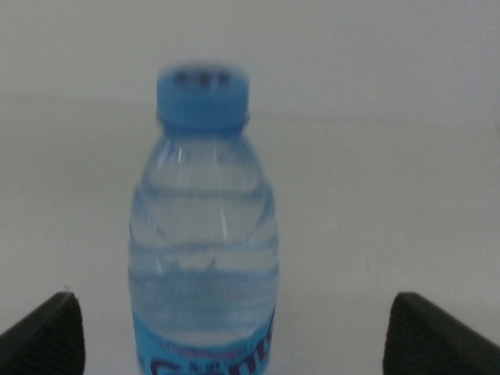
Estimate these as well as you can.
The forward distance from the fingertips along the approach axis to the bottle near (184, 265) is 6.6 cm.
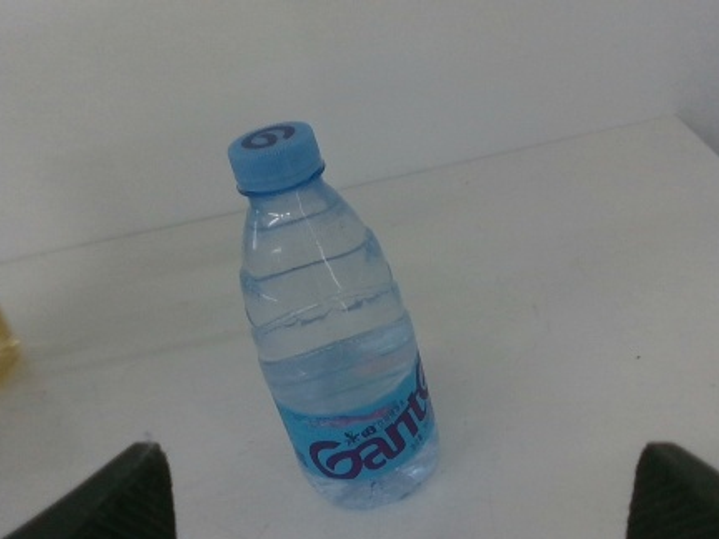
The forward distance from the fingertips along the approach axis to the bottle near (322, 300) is 16.0 cm.
